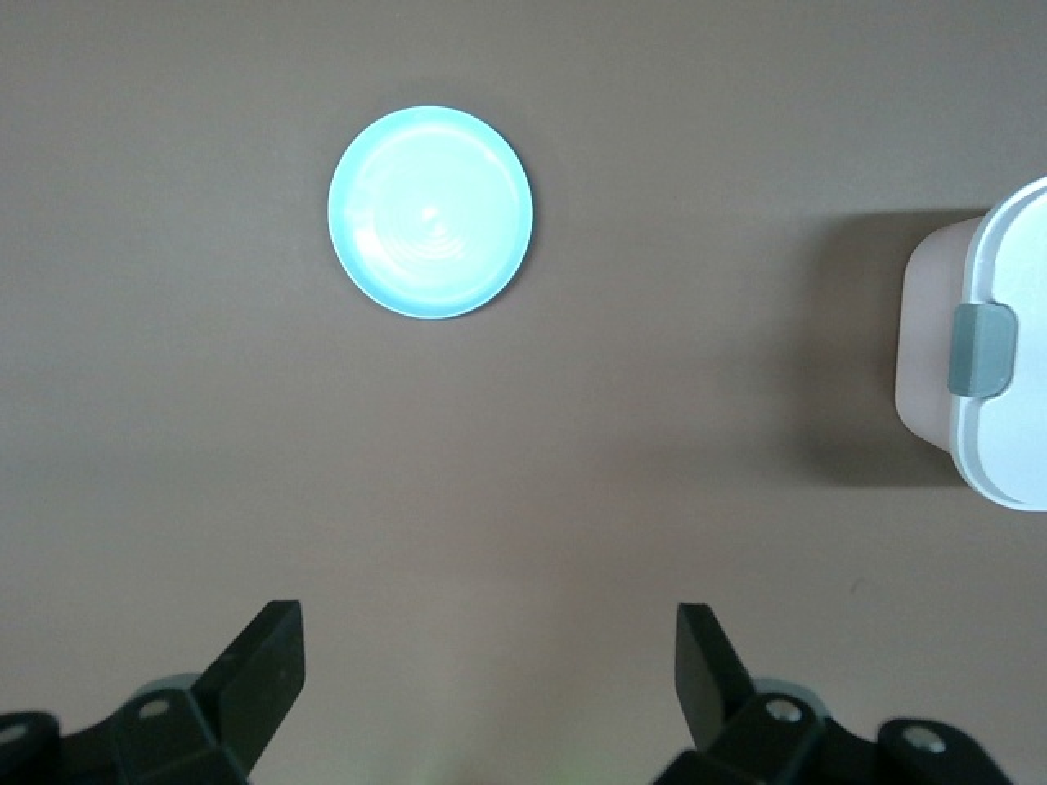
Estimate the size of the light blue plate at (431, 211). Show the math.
Actual span ≈ 18.5 cm
Opposite edges: (431, 107), (431, 318)
Apparent span = 318 - 107 = 211 px
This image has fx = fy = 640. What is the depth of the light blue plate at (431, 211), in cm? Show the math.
Depth = focal length · actual span / apparent span = 640 · 18.5 / 211 = 56.1 cm
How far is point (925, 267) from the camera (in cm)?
52.3
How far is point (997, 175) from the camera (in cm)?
55.7
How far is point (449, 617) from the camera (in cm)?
65.3
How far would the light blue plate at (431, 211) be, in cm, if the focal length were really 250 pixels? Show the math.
Depth = focal length · actual span / apparent span = 250 · 18.5 / 211 = 21.9 cm
